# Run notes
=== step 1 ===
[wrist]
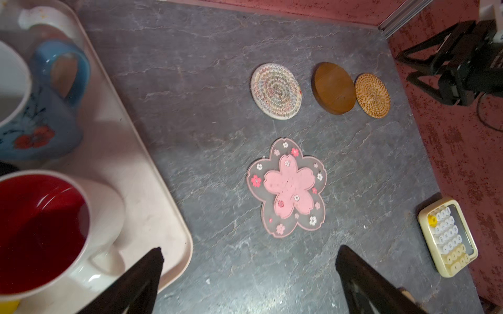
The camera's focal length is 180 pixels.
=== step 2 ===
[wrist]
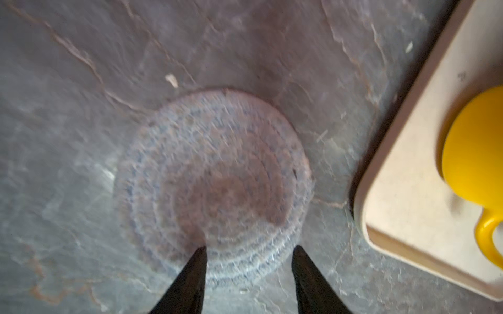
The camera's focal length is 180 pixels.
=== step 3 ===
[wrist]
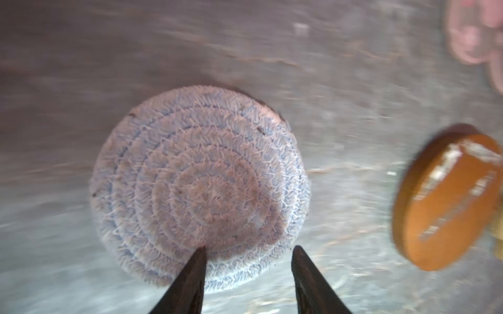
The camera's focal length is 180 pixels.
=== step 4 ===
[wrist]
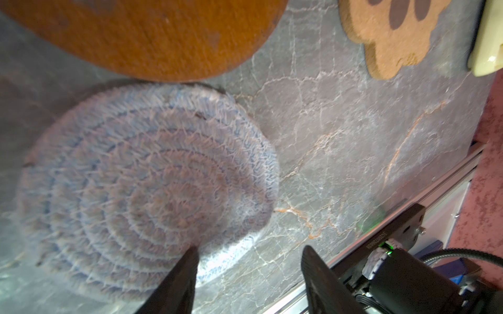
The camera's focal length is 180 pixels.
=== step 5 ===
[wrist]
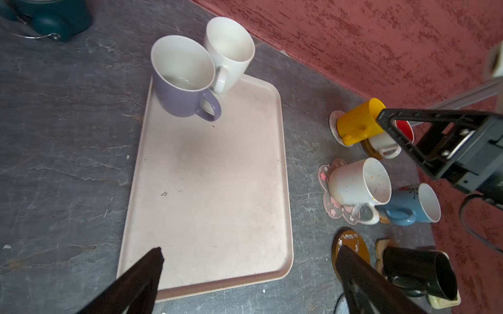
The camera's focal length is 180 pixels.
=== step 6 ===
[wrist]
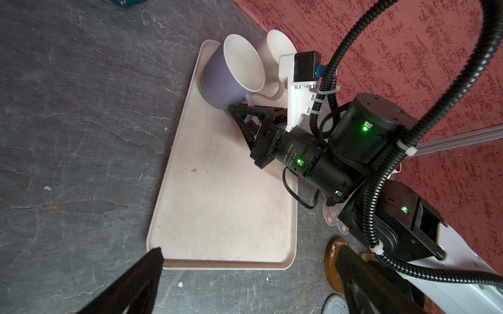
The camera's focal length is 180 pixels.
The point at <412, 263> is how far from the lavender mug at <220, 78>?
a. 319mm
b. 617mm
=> a
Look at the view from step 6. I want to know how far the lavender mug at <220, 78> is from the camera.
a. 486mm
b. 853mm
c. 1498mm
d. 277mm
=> d
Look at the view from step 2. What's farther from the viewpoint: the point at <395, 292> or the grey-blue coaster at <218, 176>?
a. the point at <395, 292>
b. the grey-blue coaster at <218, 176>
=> a
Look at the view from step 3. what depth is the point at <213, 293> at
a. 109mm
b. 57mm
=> a
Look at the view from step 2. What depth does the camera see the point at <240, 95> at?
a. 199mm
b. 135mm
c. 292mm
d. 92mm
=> d
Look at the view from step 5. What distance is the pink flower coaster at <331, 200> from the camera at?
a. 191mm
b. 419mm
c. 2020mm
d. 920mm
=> b
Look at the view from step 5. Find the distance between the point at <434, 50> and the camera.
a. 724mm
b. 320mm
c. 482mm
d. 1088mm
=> c
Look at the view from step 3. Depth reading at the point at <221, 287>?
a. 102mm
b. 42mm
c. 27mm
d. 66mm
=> a
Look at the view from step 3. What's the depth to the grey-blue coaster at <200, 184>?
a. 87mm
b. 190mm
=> a
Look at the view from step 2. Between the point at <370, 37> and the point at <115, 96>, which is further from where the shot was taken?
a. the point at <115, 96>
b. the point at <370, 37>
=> b
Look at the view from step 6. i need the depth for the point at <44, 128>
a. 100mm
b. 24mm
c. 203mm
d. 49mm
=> c
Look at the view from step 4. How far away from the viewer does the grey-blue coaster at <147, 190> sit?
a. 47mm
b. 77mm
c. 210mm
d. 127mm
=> b
